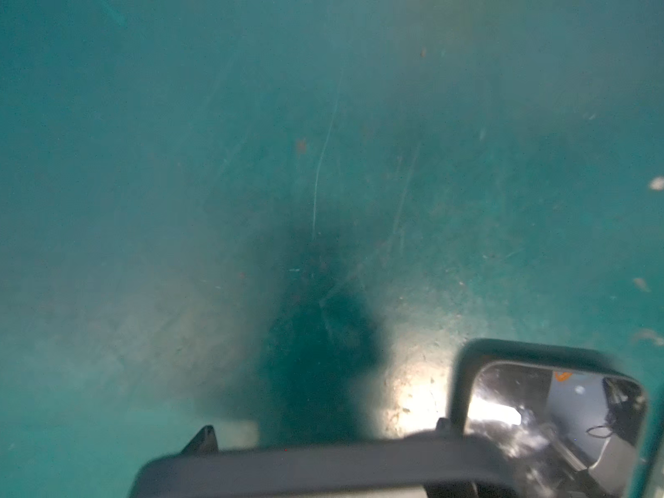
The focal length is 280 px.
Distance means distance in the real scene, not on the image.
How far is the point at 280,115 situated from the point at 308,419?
0.120 m

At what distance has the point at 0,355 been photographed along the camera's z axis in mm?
113

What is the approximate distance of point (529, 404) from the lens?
11.3cm

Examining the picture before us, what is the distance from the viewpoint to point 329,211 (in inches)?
4.60

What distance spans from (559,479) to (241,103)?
196mm

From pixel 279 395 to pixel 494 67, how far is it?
15.2 centimetres

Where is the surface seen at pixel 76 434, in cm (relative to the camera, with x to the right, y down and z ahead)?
(-11.6, 7.8, 11.4)

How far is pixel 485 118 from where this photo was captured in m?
0.118

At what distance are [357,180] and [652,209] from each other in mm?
120

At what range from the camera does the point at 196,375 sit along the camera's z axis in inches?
4.54

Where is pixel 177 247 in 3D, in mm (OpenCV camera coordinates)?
(-65, 0, 115)

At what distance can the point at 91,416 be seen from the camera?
11.4 centimetres

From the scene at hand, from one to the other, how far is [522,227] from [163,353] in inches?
6.28

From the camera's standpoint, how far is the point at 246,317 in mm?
116

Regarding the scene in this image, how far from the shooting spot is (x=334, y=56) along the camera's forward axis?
11.7 cm

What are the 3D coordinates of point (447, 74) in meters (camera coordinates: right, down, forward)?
(0.045, -0.063, 0.118)

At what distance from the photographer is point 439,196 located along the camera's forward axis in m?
0.118

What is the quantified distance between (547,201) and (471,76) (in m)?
0.056
